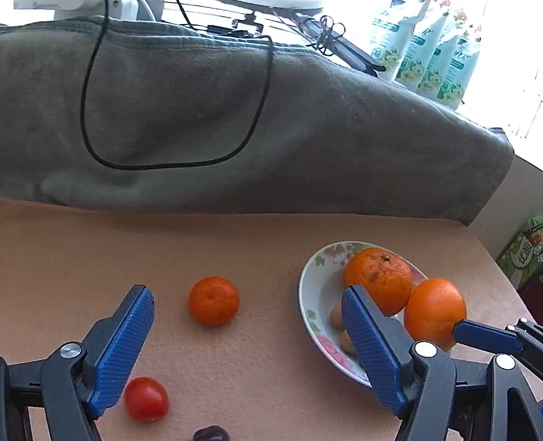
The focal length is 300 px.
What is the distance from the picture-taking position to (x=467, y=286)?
14.70 inches

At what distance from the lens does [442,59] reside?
0.461 metres

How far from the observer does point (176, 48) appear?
20.2cm

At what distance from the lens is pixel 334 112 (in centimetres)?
27.5

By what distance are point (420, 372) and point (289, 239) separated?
0.891ft

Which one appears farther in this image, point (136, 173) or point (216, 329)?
point (136, 173)

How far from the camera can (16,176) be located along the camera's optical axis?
23.6cm

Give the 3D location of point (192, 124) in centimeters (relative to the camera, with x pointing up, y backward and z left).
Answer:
(8.6, -25.3, 7.0)

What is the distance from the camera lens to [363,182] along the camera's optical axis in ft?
1.172

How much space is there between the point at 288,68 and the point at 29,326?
31.8cm

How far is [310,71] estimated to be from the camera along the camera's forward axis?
25.8 cm

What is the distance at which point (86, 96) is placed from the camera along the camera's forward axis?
20.2 cm

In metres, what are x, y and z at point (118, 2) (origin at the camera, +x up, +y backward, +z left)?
(0.194, -0.191, 0.133)

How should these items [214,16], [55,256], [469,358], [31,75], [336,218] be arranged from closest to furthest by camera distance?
[31,75] → [55,256] → [469,358] → [336,218] → [214,16]

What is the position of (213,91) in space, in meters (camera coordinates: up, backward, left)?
(0.111, -0.239, 0.048)

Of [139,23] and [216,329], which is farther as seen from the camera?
[216,329]

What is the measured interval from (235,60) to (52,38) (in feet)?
0.560

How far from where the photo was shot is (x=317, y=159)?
304mm

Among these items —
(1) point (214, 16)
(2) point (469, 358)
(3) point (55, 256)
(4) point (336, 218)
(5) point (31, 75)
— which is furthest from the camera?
(1) point (214, 16)

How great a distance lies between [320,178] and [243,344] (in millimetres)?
190

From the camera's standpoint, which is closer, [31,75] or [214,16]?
[31,75]

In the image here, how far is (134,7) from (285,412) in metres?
0.371

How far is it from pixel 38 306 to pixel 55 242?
0.075m
